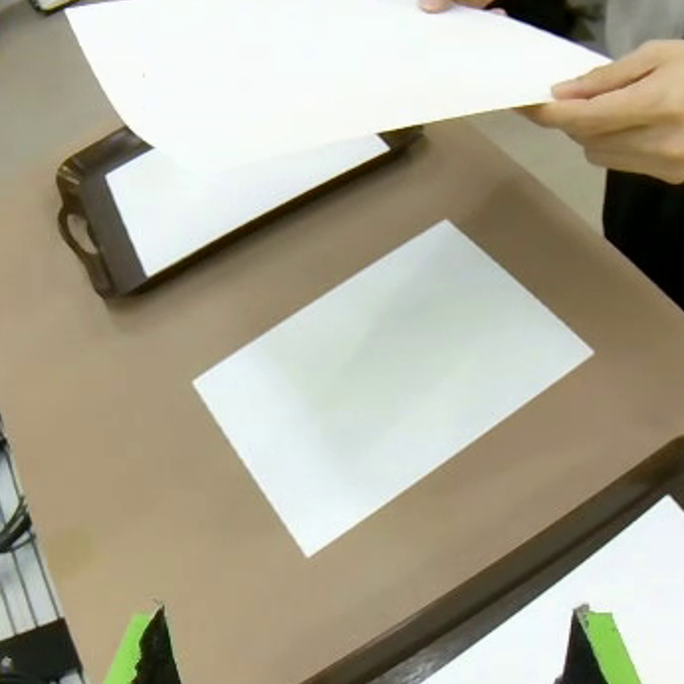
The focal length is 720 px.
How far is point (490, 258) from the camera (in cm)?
66.3
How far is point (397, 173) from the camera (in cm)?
74.0
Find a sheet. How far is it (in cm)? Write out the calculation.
Location: (385, 375)
Endpoints: (250, 469), (517, 283)
Apparent size = √((517 - 250)² + (469 - 283)²) = 325 px
Actual size ≈ 29.2 cm
Distance = focal length × actual size / apparent size = 720 × 29.2 / 325 = 64.7 cm
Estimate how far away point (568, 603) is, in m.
0.494
